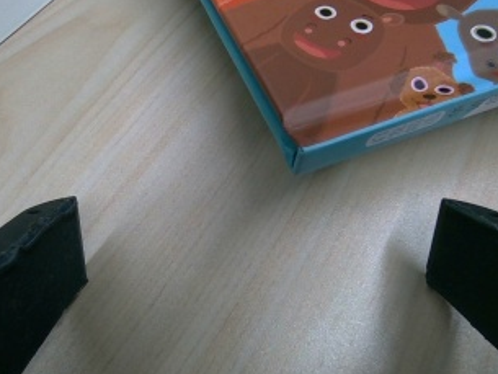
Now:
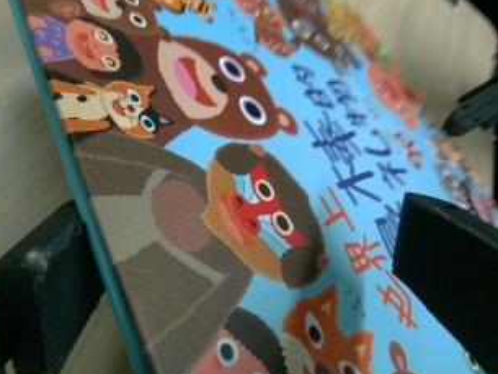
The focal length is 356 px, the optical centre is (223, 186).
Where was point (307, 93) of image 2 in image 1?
out of view
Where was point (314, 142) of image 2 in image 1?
out of view
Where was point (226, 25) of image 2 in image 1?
out of view
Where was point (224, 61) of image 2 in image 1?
out of view
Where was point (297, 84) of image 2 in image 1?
out of view
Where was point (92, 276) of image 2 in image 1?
on the gripper
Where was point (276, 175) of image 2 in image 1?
out of view
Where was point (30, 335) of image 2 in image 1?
on the gripper
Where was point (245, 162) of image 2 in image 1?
out of view
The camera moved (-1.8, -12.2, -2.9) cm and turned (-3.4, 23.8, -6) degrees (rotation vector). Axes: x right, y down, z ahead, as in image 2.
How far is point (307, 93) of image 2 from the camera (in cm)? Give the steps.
Match in image 1: out of view, so can't triangulate
Estimated depth ~ 16.9 cm
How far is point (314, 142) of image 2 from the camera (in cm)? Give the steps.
Match in image 1: out of view, so can't triangulate
Estimated depth ~ 14.7 cm
